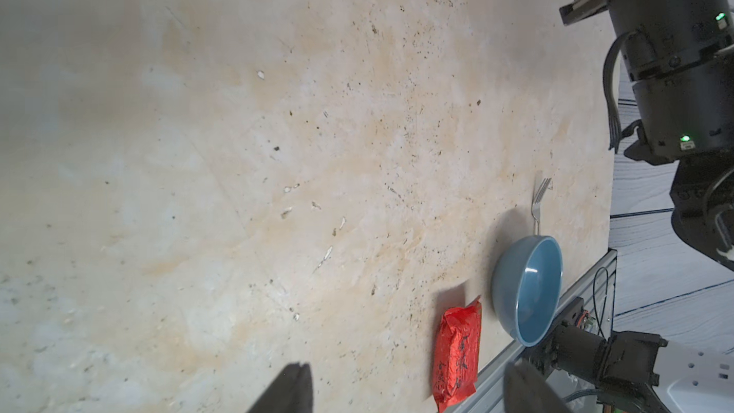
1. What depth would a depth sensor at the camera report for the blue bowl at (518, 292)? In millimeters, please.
350 millimeters.
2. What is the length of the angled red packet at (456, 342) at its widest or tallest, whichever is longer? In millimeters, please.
87 millimeters.
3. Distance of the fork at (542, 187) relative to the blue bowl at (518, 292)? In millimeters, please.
151 millimeters.
